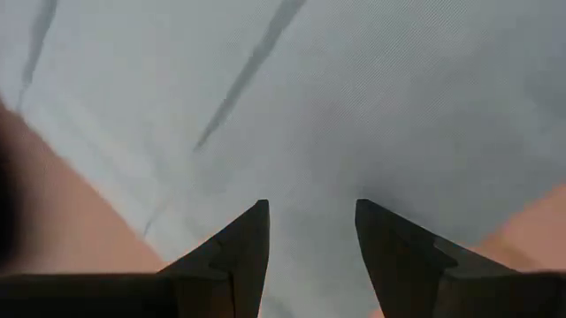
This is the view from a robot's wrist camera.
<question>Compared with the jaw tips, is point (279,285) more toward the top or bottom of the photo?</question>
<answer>Bottom.</answer>
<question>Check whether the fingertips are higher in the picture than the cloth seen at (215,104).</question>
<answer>No.</answer>
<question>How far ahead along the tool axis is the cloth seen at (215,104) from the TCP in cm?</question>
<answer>4.1 centimetres.</answer>
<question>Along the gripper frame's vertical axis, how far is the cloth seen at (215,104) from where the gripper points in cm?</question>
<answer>3.3 centimetres up.</answer>
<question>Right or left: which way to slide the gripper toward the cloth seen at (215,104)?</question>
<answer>Left.</answer>
